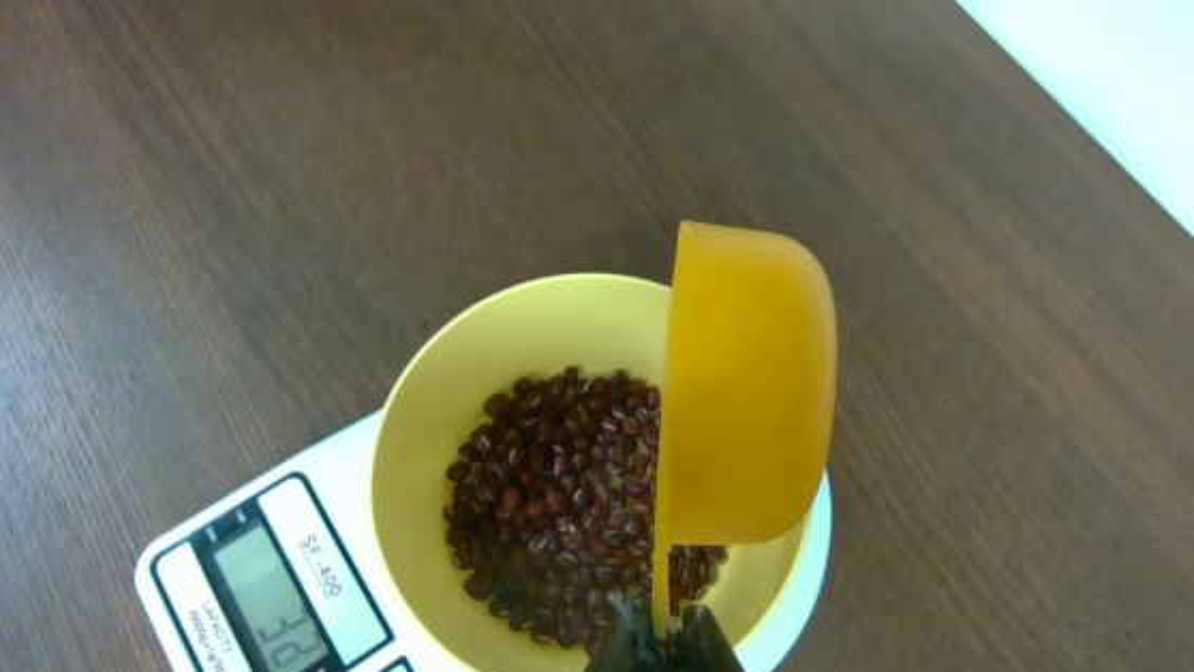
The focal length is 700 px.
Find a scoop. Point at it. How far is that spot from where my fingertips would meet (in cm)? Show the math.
Where the fingertips would meet: at (673, 639), depth ≈ 9.5 cm
Scoop: at (754, 324), depth ≈ 11.4 cm
Forward = object depth - fingertip depth = 11.4 - 9.5 = 1.9 cm
Right of the fingertips ≈ 1.3 cm
Down from the fingertips ≈ -4.5 cm
Distance = sqrt(forward^2 + right^2 + down^2) = sqrt(1.9^2 + 1.3^2 + (-4.5)^2) = 5.1 cm
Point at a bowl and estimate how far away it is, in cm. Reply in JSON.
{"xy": [559, 322], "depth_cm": 22.2}
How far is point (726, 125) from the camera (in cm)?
35.4
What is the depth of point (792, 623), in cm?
22.5
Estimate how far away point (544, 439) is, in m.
0.226
